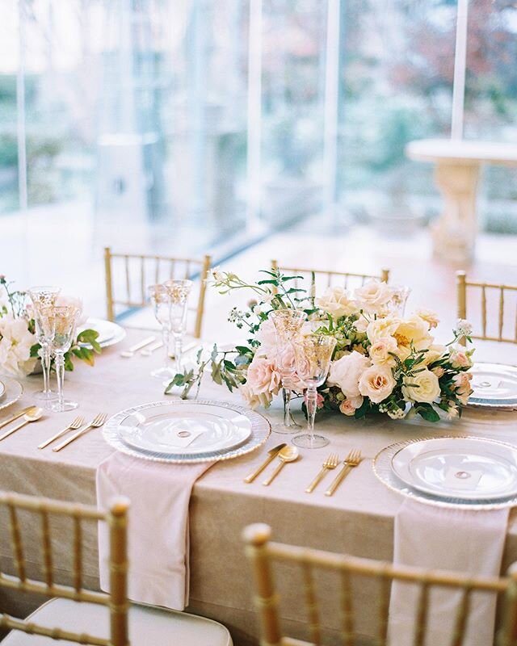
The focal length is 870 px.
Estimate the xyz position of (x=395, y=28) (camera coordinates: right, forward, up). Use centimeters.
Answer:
(117, 745, 251)

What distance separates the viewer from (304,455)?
1703 mm

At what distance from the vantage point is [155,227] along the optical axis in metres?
5.54

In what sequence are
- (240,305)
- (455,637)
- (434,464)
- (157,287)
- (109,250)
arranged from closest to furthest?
(455,637) < (434,464) < (157,287) < (109,250) < (240,305)

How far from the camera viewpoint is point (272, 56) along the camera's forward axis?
7355 millimetres

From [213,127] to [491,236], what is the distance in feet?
8.60

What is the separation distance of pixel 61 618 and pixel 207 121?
16.9 ft

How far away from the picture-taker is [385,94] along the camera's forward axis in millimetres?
7617

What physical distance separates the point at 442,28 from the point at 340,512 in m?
6.51

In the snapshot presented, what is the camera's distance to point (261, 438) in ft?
5.75

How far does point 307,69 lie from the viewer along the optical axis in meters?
7.60

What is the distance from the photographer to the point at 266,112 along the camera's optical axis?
7473mm

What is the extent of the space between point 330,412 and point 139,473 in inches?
19.8

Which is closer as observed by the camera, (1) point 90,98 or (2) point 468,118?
(1) point 90,98

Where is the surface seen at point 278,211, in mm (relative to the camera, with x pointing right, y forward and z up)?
(175, 7742, 984)

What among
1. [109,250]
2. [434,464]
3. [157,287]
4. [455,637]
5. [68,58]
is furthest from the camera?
[68,58]

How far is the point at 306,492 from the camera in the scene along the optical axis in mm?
1549

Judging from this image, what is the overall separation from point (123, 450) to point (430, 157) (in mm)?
5309

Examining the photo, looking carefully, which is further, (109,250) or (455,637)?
(109,250)

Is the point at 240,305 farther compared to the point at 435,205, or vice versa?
the point at 435,205

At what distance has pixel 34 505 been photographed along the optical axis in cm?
121

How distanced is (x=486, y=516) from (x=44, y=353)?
1.03 meters

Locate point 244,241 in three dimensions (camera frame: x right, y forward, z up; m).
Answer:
(-0.11, 7.07, 0.66)
